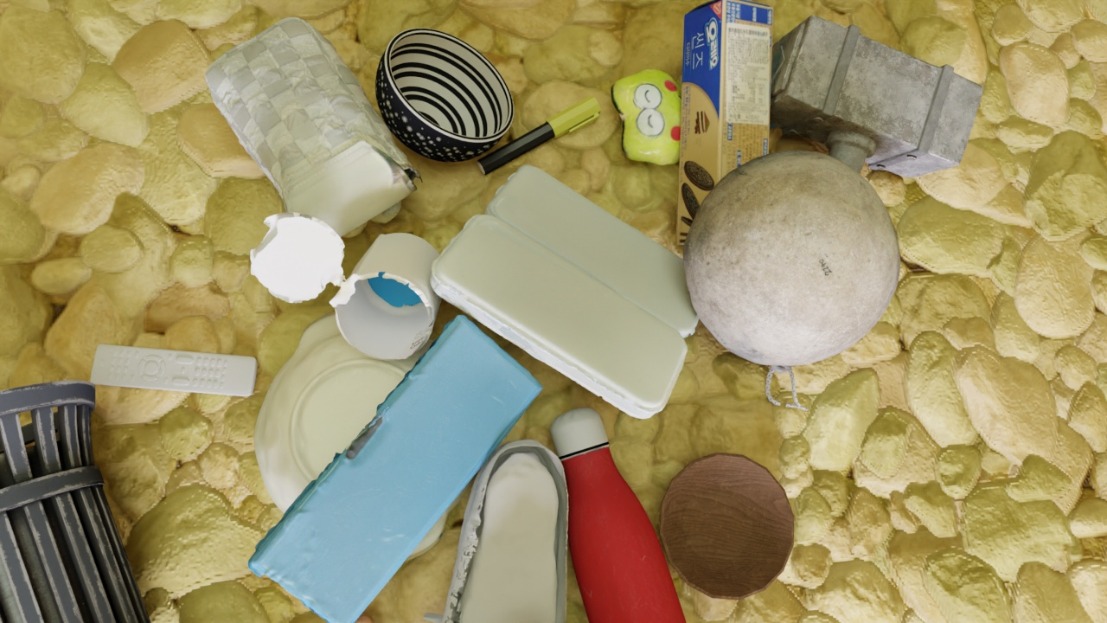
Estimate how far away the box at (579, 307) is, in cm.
65.0
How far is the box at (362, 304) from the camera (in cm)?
62.6
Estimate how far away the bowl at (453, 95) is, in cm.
69.1
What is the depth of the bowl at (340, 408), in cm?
64.3
